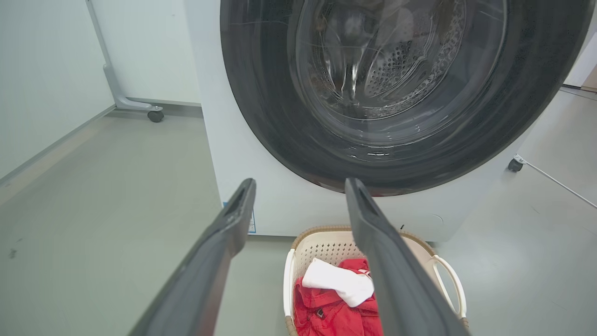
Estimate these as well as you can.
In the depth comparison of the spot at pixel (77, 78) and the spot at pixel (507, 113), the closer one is the spot at pixel (507, 113).
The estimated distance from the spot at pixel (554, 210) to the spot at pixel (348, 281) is 1.004 metres.
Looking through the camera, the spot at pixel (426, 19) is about 0.329 metres away.
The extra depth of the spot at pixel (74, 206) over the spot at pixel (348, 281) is 0.211 metres.
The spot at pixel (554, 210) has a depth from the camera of 0.849 metres.
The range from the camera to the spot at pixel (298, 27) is 0.316 metres.
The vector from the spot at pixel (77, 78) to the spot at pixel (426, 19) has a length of 1.107 metres.
